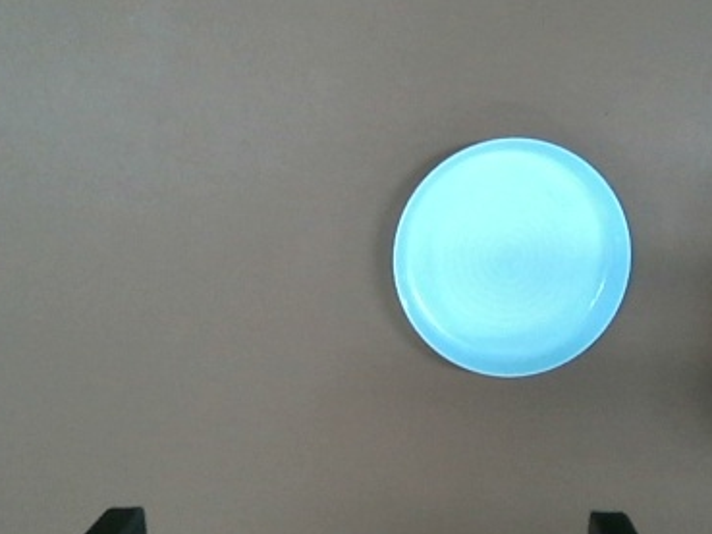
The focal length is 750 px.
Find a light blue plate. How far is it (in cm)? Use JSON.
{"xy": [512, 241], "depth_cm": 59.2}
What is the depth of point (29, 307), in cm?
57.4
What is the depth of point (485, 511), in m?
0.623
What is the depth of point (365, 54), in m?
0.571
